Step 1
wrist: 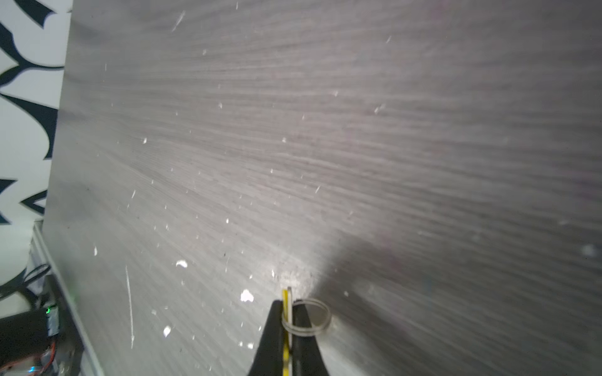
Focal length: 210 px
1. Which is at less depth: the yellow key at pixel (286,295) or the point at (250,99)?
The yellow key at pixel (286,295)
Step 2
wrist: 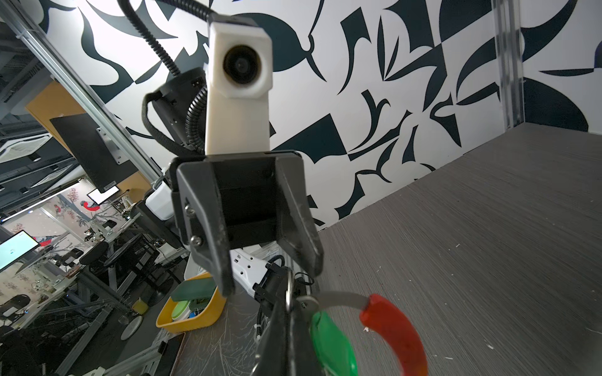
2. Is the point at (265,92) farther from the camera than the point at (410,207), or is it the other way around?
The point at (410,207)
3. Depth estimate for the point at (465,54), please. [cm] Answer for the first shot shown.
~8.5 centimeters
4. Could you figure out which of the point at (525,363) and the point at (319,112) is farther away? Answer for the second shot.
The point at (319,112)
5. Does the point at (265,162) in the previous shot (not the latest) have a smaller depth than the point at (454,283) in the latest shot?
Yes
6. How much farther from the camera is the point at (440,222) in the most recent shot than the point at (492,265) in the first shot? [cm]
41.5 centimeters
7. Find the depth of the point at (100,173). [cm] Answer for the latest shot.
~62.8 centimeters
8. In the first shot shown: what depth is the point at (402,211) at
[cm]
~9.4 centimeters
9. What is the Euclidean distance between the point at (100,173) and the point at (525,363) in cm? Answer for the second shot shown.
~97.4 centimeters
